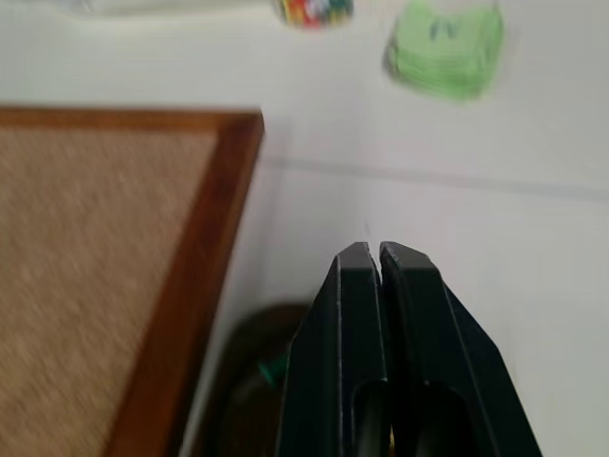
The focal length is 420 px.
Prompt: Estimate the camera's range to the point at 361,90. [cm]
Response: 25.5

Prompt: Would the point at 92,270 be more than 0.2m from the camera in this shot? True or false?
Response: false

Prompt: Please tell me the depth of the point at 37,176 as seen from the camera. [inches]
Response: 8.1

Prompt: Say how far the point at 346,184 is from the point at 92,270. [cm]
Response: 11.6

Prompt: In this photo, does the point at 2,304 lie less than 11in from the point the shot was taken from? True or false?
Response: true

